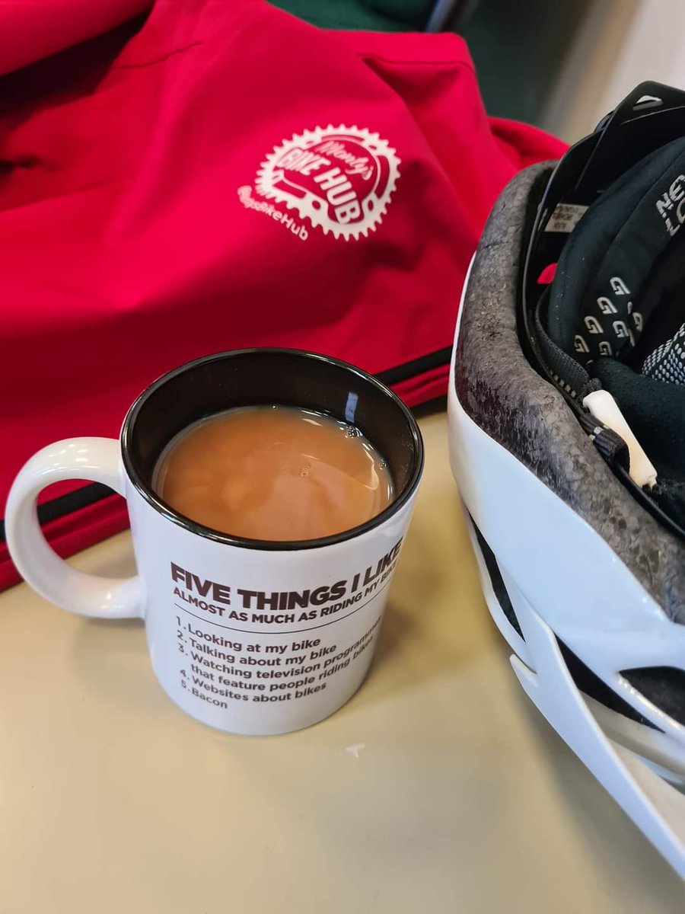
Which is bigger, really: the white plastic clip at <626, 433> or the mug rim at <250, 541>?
the mug rim
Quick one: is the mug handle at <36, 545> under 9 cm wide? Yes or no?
yes
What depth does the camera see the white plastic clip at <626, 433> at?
29.5 cm
